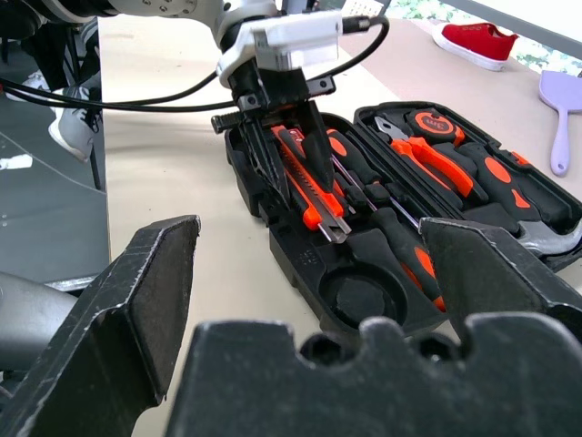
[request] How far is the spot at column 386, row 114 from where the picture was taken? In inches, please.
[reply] approximately 16.1 inches
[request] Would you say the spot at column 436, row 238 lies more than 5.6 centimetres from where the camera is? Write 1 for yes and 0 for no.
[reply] 1
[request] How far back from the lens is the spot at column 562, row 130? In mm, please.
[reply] approximately 473 millimetres
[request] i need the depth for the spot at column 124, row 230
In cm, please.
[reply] approximately 26.3 centimetres
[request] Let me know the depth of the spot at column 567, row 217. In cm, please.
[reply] approximately 30.5 centimetres
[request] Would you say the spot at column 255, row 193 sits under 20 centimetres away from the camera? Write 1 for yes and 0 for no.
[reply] 0
